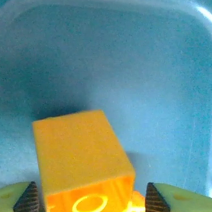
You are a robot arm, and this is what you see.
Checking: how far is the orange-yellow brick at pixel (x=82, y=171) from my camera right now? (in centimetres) ~8cm
